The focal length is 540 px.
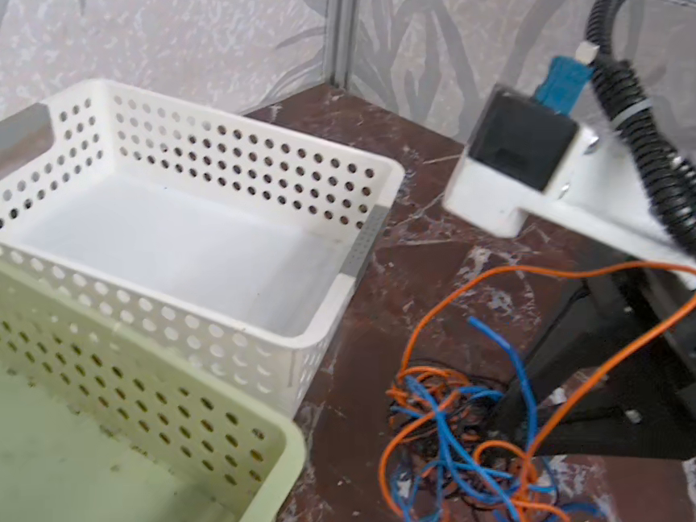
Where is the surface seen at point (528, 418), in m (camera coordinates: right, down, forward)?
(0.076, 0.063, 0.234)

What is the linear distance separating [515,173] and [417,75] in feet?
1.926

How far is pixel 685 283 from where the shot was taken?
18.6cm

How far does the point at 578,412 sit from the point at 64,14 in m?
0.503

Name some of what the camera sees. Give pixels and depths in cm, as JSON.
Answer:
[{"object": "green basket", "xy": [57, 340], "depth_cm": 29.9}, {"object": "white basket", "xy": [192, 156], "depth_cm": 49.1}]

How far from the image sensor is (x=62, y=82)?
499mm

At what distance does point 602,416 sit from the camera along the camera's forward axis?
23.0cm

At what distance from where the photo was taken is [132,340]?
26.5 cm

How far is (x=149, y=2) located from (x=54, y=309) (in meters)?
0.373

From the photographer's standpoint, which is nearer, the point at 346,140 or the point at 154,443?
the point at 154,443

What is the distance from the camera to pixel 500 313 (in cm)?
44.2

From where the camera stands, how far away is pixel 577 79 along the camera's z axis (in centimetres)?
19.3

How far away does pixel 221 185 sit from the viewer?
0.494 metres

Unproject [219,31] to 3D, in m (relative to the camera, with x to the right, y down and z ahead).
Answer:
(-0.150, -0.248, 0.623)

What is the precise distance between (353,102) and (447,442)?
53.4cm

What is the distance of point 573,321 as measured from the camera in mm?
221

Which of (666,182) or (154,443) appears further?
(154,443)

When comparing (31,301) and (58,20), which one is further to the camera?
(58,20)
